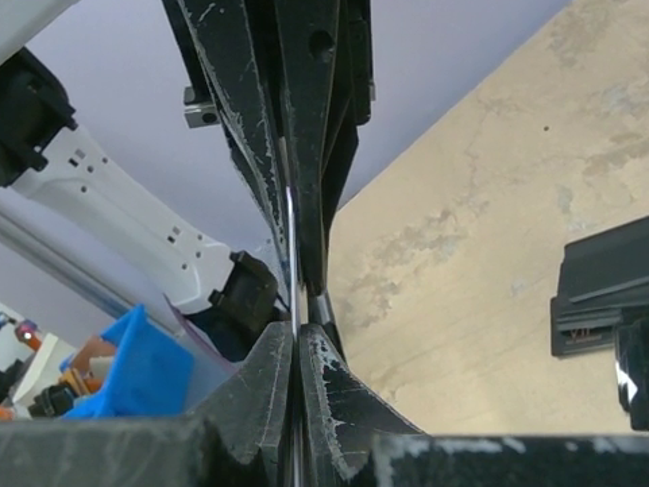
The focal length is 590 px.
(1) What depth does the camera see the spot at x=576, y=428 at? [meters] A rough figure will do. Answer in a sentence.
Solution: The camera is separated from the spot at x=576, y=428 by 0.39 m.
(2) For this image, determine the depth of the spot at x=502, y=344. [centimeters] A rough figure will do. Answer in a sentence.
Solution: Measured from the camera, the spot at x=502, y=344 is 47 cm away.
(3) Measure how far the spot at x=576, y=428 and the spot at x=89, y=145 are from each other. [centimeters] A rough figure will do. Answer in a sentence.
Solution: Going straight from the spot at x=576, y=428 to the spot at x=89, y=145 covers 43 cm.
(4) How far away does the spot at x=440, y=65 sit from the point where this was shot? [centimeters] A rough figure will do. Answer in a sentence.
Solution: From the lens, the spot at x=440, y=65 is about 80 cm away.
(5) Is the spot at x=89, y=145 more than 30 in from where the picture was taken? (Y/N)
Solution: N
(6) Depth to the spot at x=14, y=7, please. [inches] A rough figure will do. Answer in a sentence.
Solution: Looking through the camera, the spot at x=14, y=7 is about 13 in away.
